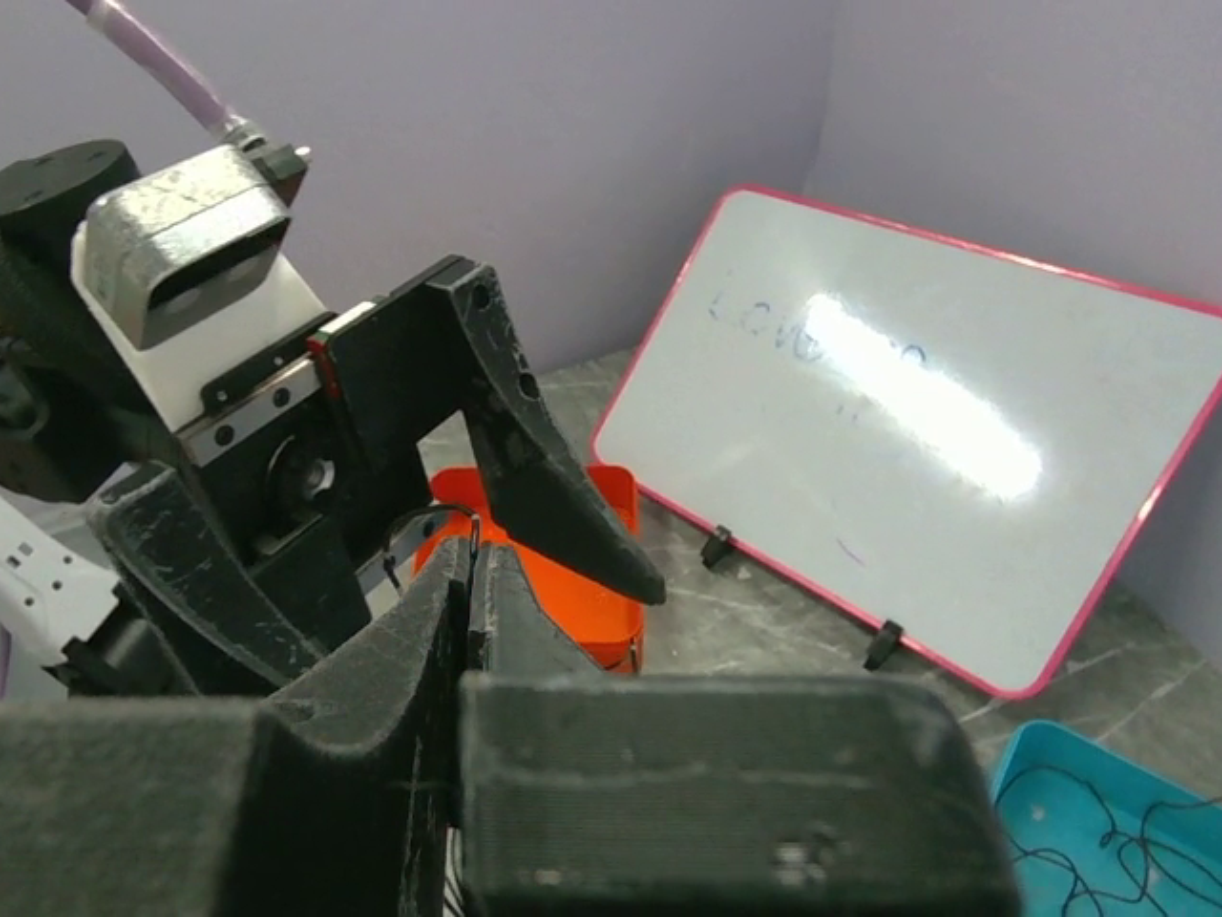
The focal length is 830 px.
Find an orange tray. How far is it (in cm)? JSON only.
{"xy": [596, 616], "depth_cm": 69.2}
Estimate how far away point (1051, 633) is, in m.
0.562
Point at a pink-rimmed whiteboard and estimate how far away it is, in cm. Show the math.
Pixel: (911, 402)
Opposite edges: (687, 261), (1143, 521)
Apparent size = sqrt((1143 - 687)**2 + (521 - 261)**2) = 525 px
Actual size ~ 41.8 cm
Depth = focal length * actual size / apparent size = 830 * 41.8 / 525 = 66.1 cm
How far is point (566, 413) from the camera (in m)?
0.877
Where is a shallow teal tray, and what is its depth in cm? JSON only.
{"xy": [1053, 812], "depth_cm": 55.0}
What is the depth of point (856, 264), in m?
0.700
